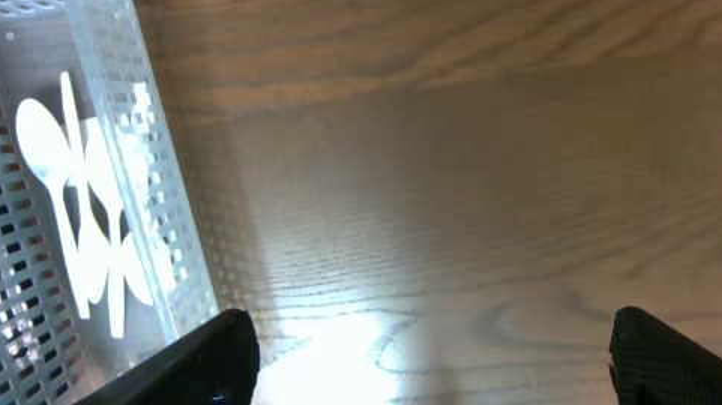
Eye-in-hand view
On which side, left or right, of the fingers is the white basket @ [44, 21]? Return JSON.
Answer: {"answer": "left"}
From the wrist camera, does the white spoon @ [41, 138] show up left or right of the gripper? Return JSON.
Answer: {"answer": "left"}
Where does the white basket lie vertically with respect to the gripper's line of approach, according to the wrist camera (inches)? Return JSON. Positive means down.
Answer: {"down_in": -0.9}
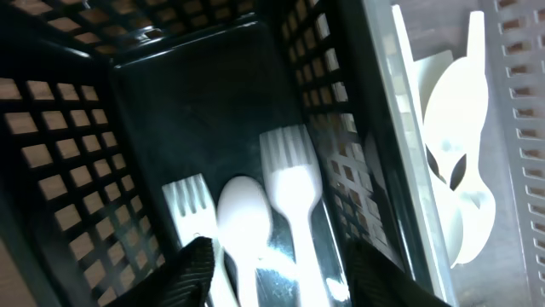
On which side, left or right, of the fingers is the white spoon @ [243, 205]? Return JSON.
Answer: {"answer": "left"}
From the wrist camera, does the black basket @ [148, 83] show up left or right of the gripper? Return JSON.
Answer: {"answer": "left"}
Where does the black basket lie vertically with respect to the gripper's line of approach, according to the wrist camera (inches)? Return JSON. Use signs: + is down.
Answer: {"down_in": -1.5}
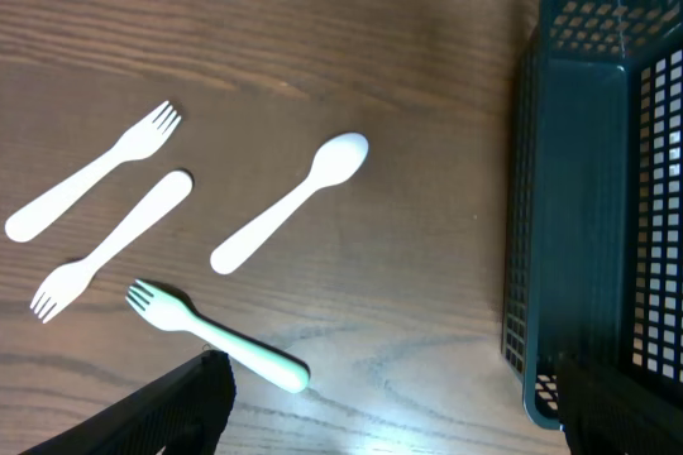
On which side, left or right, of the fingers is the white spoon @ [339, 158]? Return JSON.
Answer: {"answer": "left"}
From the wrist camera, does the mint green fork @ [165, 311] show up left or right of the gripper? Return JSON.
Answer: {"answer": "left"}
